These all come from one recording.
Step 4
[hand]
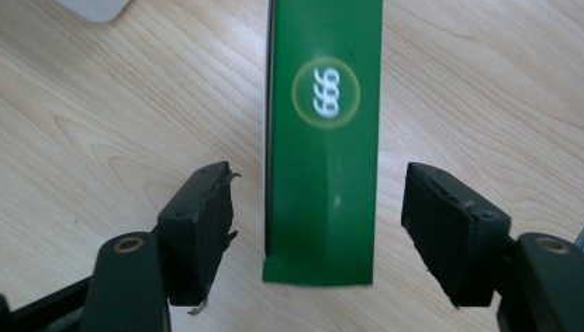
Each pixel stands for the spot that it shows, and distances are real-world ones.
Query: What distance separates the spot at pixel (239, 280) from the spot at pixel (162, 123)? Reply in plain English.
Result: I get 12.1cm.
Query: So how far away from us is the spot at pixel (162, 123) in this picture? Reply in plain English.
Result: 21.2cm from the camera.
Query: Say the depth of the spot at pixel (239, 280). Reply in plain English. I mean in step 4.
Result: That's 21.3cm.
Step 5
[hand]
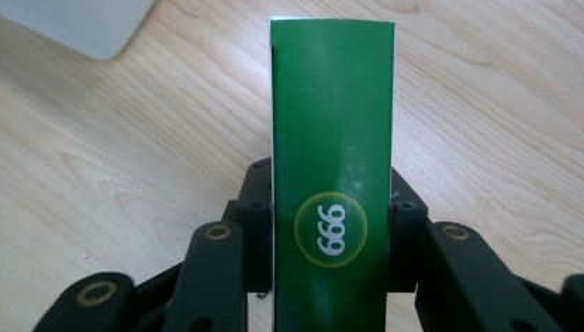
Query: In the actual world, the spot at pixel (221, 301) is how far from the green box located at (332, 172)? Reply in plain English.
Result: Approximately 3.8cm.
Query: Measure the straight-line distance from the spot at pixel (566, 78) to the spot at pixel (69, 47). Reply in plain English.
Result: Somewhere around 34.5cm.
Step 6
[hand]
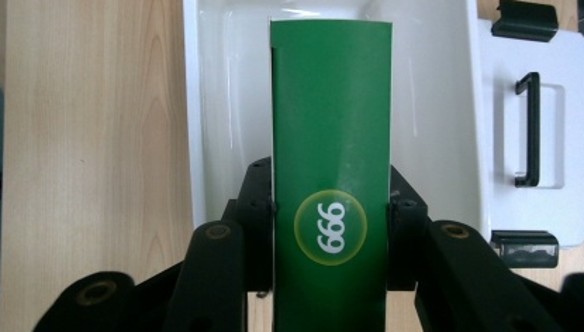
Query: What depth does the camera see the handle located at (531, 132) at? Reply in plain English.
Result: Looks like 27.4cm.
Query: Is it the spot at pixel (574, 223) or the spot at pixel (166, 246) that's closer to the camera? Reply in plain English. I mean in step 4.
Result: Should be the spot at pixel (166, 246).
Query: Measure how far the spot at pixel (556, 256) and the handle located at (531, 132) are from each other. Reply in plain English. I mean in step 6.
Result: I'd say 12.7cm.
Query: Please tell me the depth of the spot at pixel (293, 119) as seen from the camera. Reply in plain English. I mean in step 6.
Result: Depth: 7.4cm.
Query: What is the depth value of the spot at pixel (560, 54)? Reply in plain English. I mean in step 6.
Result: I'd say 31.2cm.
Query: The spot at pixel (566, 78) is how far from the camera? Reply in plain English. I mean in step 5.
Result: 21.4cm, roughly.
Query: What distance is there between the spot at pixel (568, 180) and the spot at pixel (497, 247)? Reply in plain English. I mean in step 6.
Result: Estimated: 10.8cm.
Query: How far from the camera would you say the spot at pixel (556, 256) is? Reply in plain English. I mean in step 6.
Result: Estimated at 29.5cm.
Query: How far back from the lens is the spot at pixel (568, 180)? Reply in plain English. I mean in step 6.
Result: Depth: 31.3cm.
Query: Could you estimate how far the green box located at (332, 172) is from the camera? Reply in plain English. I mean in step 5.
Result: The camera is 7.5cm from the green box located at (332, 172).
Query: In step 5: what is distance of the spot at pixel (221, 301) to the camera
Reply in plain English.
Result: Around 5.3cm.
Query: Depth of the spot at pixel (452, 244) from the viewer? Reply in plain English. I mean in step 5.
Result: Roughly 6.9cm.
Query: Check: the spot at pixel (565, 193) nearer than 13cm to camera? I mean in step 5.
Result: no
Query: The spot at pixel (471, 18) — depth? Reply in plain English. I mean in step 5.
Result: Around 21.1cm.
